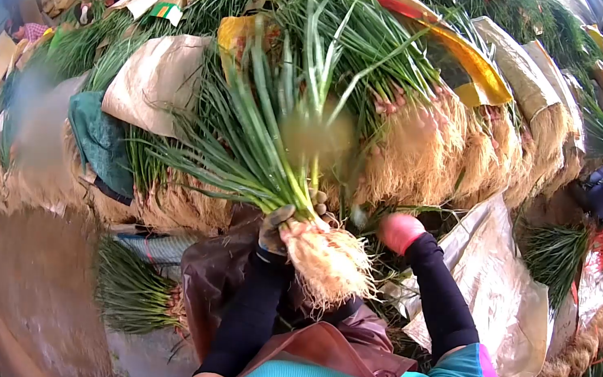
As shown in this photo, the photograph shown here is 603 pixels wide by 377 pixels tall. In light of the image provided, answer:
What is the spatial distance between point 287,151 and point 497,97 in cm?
54.7

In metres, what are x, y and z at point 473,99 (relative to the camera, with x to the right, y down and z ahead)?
(0.399, -0.194, 0.448)

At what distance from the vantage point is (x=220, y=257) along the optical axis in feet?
1.401

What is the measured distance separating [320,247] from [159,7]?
1.254 meters

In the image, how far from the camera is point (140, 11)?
2.664 feet

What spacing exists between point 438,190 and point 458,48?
39.2 cm

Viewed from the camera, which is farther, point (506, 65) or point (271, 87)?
point (506, 65)

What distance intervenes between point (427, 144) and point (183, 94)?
617mm

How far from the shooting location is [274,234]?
0.384 metres

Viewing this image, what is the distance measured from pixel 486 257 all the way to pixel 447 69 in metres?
0.616

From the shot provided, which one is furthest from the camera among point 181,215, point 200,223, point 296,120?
point 200,223

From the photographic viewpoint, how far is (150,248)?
750 mm

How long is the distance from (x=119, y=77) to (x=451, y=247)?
1.166m

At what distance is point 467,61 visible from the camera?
48.0cm

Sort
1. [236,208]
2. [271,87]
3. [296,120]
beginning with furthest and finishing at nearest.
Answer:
[236,208] → [271,87] → [296,120]

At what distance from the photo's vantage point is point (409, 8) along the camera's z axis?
1.699 feet

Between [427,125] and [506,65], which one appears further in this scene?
[506,65]

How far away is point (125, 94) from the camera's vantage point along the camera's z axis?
1.866 feet

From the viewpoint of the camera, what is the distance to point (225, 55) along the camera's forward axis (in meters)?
0.526

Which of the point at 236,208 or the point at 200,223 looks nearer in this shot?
the point at 236,208

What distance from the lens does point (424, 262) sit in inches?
14.22

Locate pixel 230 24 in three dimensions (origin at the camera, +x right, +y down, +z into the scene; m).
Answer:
(-0.211, -0.468, 0.587)

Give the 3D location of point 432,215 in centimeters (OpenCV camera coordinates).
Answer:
(43.4, 10.0, 74.7)
